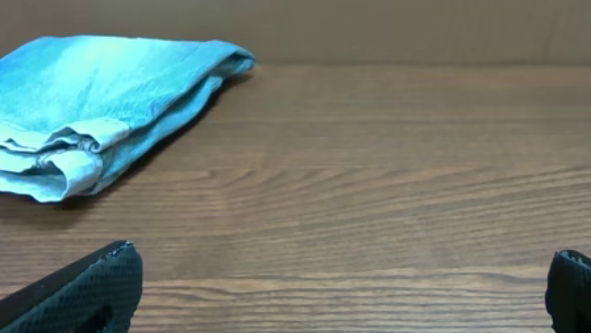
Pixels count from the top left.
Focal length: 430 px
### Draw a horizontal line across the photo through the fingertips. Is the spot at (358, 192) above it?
yes

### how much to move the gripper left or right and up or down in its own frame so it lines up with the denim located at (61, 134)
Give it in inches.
left 8.8in, down 3.4in

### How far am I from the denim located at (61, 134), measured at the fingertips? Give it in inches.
12.7in

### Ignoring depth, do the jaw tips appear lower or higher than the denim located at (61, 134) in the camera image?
lower

